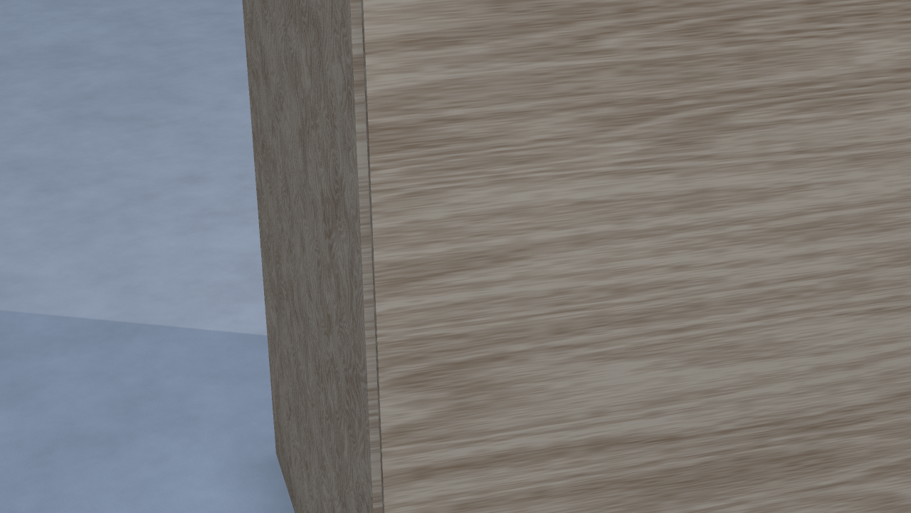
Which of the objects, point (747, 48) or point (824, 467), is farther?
point (824, 467)

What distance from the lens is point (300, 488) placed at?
2.616 feet

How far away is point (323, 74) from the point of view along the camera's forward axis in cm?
56.4

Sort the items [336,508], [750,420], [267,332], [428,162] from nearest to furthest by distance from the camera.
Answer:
1. [428,162]
2. [750,420]
3. [336,508]
4. [267,332]

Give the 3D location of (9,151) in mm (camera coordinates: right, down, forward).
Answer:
(-427, -101, 1420)

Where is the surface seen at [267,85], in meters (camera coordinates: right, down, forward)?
(-0.093, -0.084, 0.730)

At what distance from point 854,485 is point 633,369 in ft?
0.41

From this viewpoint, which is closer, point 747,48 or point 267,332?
point 747,48

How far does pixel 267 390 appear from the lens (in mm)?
973

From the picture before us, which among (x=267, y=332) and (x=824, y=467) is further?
(x=267, y=332)

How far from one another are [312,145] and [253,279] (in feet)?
1.75

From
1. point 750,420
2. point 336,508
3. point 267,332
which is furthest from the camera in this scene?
point 267,332

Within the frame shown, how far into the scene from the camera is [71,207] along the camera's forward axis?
128.1 centimetres

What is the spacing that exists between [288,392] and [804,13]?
37.6 cm

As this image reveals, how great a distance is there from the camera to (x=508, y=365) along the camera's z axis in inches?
22.10

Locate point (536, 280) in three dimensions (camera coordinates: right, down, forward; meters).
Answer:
(0.030, 0.009, 0.550)

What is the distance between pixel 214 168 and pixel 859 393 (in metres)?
0.86

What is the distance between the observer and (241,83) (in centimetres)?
161.4

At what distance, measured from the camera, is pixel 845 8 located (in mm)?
541

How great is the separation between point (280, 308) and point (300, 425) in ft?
0.21

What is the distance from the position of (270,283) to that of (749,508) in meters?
0.32

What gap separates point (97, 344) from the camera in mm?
1038

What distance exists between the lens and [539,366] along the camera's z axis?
0.56m
